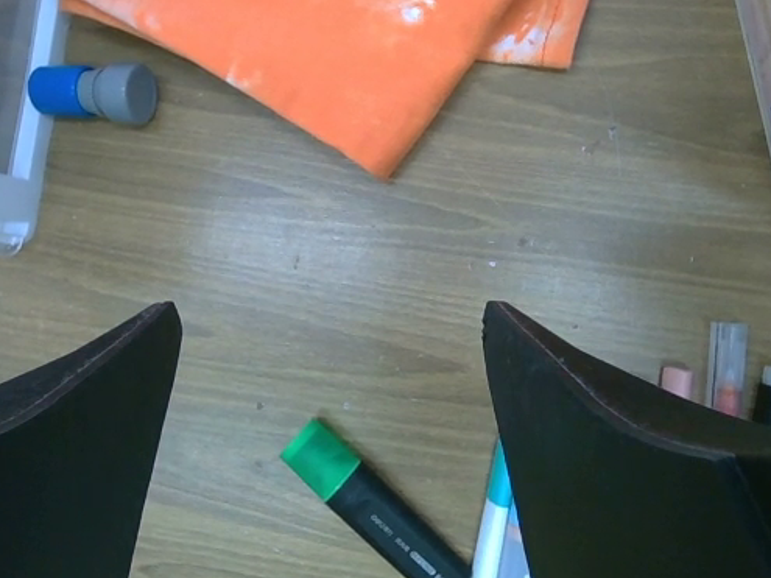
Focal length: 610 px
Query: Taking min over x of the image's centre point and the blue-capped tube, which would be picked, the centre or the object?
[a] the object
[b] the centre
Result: a
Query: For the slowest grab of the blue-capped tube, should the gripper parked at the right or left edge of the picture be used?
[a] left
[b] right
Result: b
